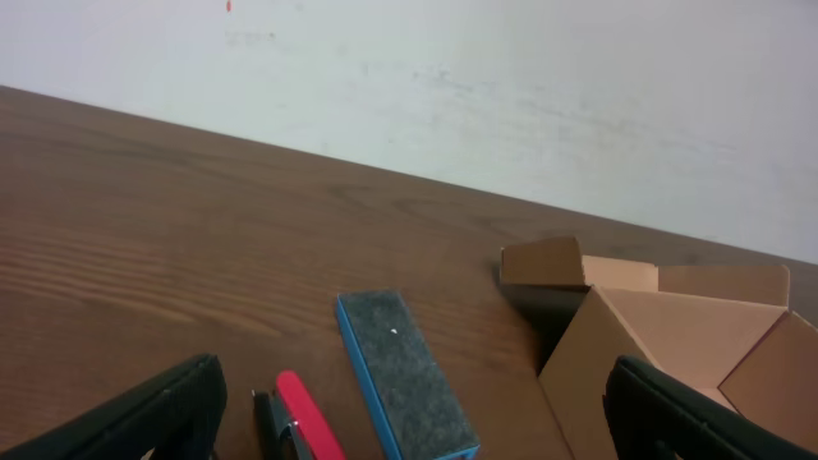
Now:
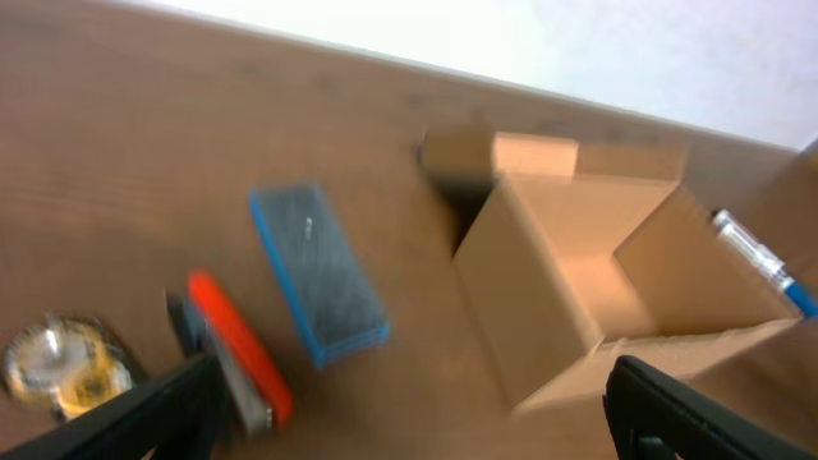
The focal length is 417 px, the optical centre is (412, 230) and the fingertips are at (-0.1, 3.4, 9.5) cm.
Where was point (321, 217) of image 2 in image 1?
[406, 322]
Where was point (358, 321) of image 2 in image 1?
[445, 438]
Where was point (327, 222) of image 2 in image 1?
[412, 328]
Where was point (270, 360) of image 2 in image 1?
out of view
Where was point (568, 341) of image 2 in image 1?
out of view
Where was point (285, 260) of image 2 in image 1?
[369, 364]
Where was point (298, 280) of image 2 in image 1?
[383, 386]
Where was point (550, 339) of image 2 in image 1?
out of view
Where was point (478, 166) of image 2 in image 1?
[565, 278]
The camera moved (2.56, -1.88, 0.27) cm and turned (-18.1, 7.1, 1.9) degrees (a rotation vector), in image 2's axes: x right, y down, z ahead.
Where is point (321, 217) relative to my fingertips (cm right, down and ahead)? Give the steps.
Same point in image 1: (406, 322)
Lens distortion: small
Without the rotation = (406, 322) rotated by (18.1, -7.1, -1.9) degrees = (355, 190)
Parallax in x = 355 - 321 = 34 px
Pixels from centre = 355 - 412 = -57 px
Depth = (focal length * move right - pixels from centre * move ahead) / parallax = (417 * 2.56 - (-57) * 0.27) / 34 = (1067.52 - (-15.39)) / 34 = 1082.91 / 34 = 31.9 cm
Right of the camera = (x - centre x) * depth / focal length = (321 - 412) * 31.9 / 417 = -7.0 cm
Down from the camera = (y - centre y) * depth / focal length = (217 - 230) * 31.9 / 417 = -1.0 cm
From the fingertips = (right, down, depth) - fingertips = (-7.0, -1.0, 31.9) - (-0.1, 3.4, 9.5) = (-6.9, -4.4, 22.4) cm
Between the fingers? no
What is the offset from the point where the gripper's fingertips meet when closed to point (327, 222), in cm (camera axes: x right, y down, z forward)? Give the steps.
Same point in image 1: (412, 328)
Lens distortion: small
Without the rotation = (412, 328) rotated by (18.1, -7.1, -1.9) degrees = (361, 195)
Parallax in x = 361 - 327 = 34 px
Pixels from centre = 361 - 412 = -51 px
Depth = (focal length * move right - pixels from centre * move ahead) / parallax = (417 * 2.56 - (-51) * 0.27) / 34 = (1067.52 - (-13.77)) / 34 = 1081.29 / 34 = 31.8 cm
Right of the camera = (x - centre x) * depth / focal length = (327 - 412) * 31.8 / 417 = -6.5 cm
Down from the camera = (y - centre y) * depth / focal length = (222 - 230) * 31.8 / 417 = -0.6 cm
From the fingertips = (right, down, depth) - fingertips = (-6.5, -0.6, 31.8) - (-0.1, 3.4, 9.5) = (-6.4, -4.0, 22.3) cm
Between the fingers? no
